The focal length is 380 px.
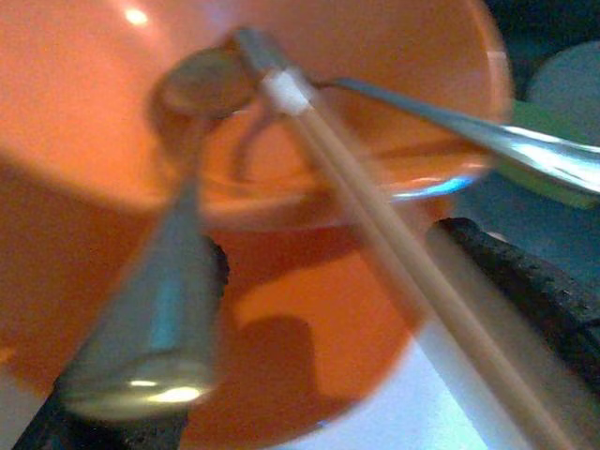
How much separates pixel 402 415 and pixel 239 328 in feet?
0.229

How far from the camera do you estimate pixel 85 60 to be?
153mm

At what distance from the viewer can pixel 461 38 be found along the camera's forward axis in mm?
147

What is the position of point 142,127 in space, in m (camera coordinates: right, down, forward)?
(-0.067, -0.041, 0.158)

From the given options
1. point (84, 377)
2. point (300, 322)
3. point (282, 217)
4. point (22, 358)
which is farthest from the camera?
point (300, 322)

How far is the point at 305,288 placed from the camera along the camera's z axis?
156 millimetres

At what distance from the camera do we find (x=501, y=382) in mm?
63

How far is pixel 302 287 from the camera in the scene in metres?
0.156

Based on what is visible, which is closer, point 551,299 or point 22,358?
point 551,299

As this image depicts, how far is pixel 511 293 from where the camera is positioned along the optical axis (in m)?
0.074

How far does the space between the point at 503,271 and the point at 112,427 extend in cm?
7.8

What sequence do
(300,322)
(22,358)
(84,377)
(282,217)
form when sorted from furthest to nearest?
(300,322) → (22,358) → (282,217) → (84,377)

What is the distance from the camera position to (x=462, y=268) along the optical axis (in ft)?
0.285

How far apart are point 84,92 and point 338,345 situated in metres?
0.140

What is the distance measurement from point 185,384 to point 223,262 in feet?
0.124

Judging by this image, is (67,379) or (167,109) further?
(167,109)

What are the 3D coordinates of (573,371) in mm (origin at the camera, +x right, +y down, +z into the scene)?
(45, 24, 62)

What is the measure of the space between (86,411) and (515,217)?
0.208m

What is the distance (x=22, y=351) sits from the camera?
120 millimetres

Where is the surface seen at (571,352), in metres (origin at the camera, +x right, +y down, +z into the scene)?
(0.045, 0.021, 0.062)

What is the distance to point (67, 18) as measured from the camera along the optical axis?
0.496 ft

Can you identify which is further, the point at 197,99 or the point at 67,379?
the point at 197,99
